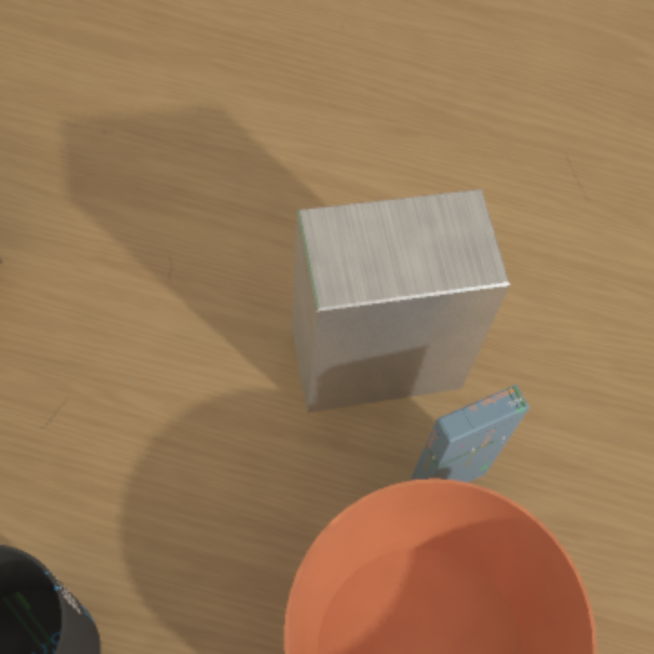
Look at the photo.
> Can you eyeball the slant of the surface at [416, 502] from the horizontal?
about 82°
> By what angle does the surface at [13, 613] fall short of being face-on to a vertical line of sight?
about 0°
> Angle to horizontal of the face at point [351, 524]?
about 83°
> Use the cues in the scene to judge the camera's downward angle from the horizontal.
about 64°
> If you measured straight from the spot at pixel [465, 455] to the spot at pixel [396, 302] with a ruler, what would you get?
about 0.066m
